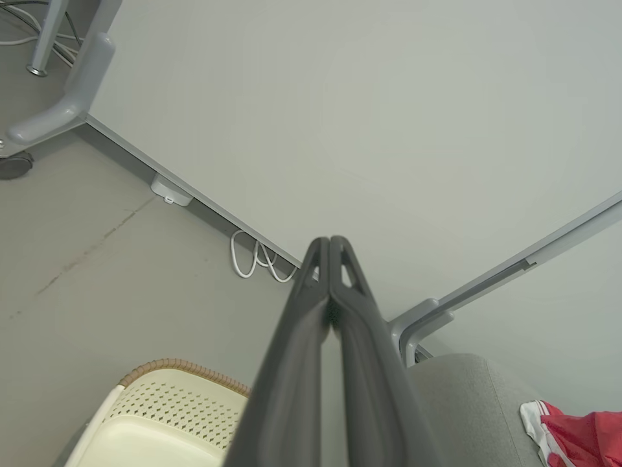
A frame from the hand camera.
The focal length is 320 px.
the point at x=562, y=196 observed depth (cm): 66
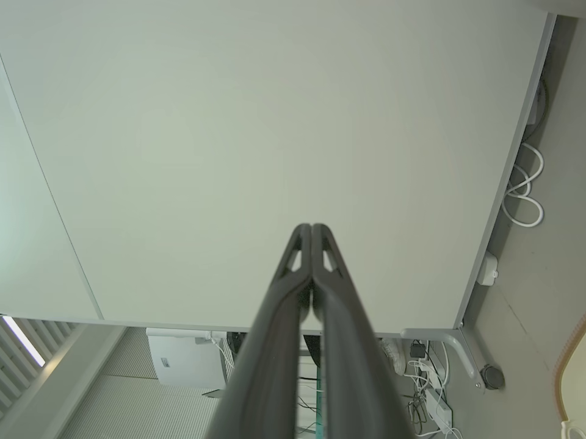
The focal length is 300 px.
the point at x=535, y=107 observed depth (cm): 63
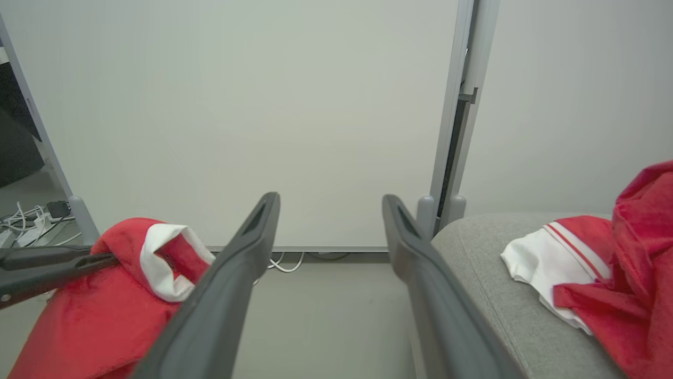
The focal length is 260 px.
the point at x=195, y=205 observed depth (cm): 70
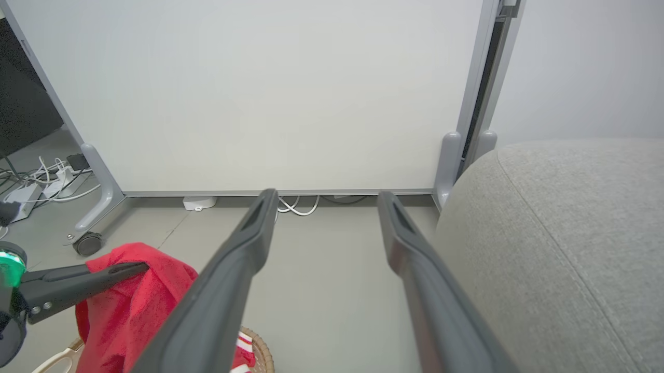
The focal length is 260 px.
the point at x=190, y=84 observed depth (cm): 57
